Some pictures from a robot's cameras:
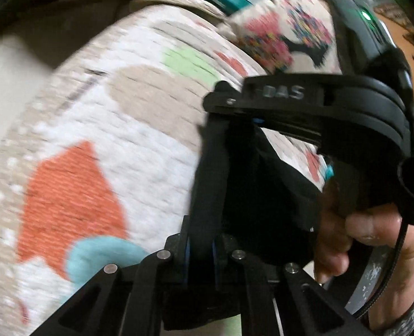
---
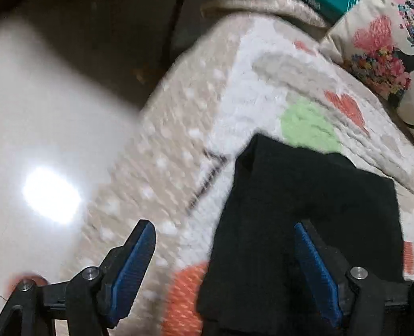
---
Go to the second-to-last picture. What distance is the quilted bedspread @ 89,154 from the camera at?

Approximately 0.110 metres.

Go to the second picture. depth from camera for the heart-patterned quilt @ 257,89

0.261 metres or so.

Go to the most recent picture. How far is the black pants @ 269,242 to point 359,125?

Around 0.288 metres.

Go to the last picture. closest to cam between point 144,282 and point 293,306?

Point 293,306 is closest.

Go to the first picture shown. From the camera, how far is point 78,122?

That's 0.112 metres.

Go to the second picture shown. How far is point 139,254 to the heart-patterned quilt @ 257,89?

I'd say 0.224 metres.

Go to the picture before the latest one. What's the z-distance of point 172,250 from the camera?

0.081 metres, roughly.

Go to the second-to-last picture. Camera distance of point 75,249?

That's 0.083 metres.

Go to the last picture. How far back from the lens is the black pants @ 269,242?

The depth is 0.136 metres.

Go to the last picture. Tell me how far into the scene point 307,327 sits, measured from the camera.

It's roughly 0.117 metres from the lens.

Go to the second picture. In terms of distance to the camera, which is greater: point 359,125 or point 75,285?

Point 359,125 is the more distant one.

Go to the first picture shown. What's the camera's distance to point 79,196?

It's 0.097 metres away.

